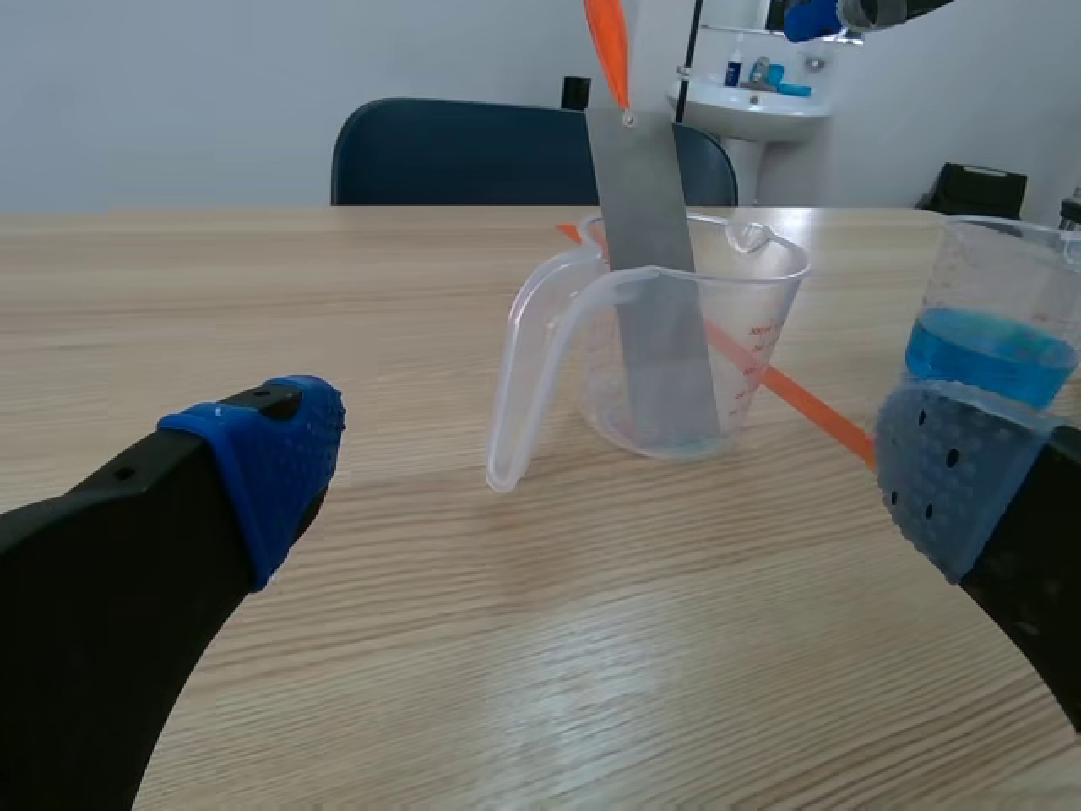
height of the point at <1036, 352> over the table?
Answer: 1.7 inches
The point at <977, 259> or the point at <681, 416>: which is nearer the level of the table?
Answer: The point at <681, 416>
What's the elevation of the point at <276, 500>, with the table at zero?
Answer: 3.7 inches
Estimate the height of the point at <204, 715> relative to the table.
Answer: 0.0 inches
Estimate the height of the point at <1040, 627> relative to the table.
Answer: 4.0 inches
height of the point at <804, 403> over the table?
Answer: 0.0 inches
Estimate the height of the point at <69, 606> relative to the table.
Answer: 4.2 inches
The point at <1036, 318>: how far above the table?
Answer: 2.4 inches
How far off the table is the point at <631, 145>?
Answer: 4.5 inches
